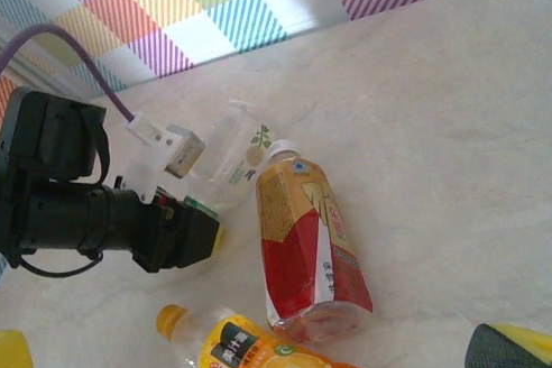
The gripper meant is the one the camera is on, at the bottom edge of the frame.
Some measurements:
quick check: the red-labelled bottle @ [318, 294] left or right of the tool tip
Right.
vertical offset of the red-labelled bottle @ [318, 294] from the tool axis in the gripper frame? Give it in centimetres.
Down 12.4 cm.
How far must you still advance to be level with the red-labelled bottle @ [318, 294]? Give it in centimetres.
16.5 cm.
